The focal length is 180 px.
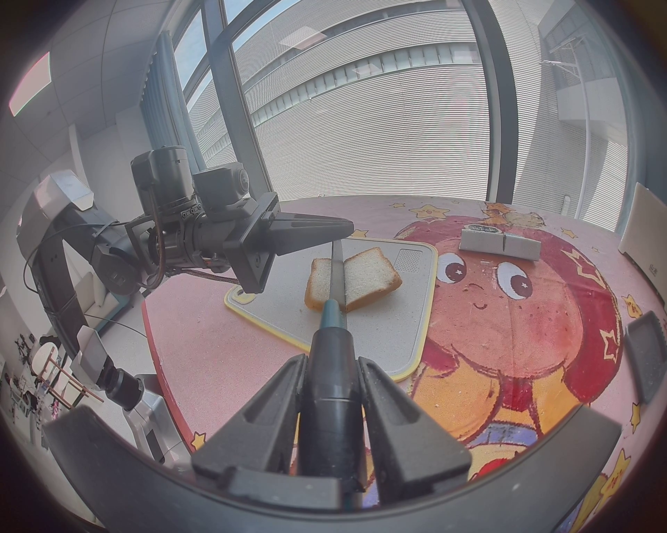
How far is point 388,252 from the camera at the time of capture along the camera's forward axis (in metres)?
0.247

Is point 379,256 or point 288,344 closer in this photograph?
point 288,344

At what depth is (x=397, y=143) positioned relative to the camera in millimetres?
711

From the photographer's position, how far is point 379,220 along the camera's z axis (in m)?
0.348

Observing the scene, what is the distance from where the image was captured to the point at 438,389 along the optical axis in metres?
0.104

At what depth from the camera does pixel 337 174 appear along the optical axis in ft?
3.209

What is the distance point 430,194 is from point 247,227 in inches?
35.51

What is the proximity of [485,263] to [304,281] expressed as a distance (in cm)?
23.8

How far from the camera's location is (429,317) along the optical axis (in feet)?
0.495

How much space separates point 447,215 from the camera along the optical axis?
12.50 inches

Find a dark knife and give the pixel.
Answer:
(337,278)

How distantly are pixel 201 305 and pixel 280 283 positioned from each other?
0.141 meters

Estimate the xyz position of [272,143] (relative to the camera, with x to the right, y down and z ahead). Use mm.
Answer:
(-418, -856, 1065)

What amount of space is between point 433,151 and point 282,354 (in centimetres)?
91.2

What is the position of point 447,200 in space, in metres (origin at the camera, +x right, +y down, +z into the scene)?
(0.279, -0.160, 0.377)

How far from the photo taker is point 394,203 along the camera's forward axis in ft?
1.364

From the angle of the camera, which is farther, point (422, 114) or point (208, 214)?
point (422, 114)

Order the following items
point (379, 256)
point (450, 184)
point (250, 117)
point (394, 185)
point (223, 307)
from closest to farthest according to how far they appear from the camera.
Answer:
1. point (379, 256)
2. point (223, 307)
3. point (450, 184)
4. point (394, 185)
5. point (250, 117)
